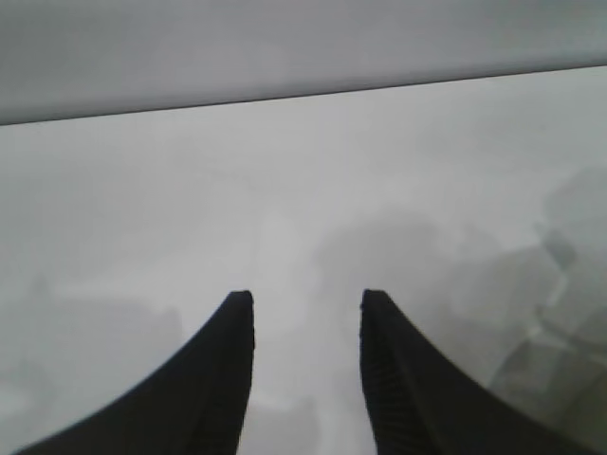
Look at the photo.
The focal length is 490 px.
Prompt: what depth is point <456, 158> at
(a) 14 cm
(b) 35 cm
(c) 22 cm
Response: (b) 35 cm

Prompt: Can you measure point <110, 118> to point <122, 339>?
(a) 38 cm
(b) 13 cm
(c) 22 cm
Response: (b) 13 cm

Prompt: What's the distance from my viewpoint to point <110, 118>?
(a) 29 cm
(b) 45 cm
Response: (a) 29 cm

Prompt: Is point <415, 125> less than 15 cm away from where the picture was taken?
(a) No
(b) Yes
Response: (a) No

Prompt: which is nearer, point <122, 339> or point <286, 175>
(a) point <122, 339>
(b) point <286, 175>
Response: (a) point <122, 339>

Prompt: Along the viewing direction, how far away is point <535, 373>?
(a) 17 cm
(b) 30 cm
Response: (b) 30 cm

